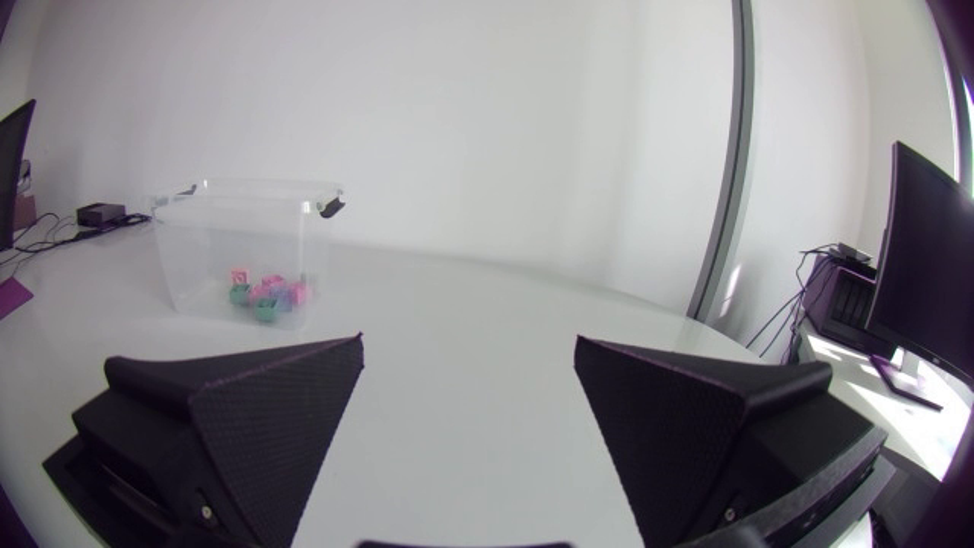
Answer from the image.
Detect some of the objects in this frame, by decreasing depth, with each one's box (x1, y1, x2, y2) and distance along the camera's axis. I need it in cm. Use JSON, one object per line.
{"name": "green block", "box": [256, 298, 277, 323], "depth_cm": 39.5}
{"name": "pink block", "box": [289, 282, 309, 306], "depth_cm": 39.4}
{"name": "green block", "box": [230, 283, 251, 306], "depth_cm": 38.1}
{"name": "clear plastic bin", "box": [151, 178, 344, 329], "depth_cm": 35.6}

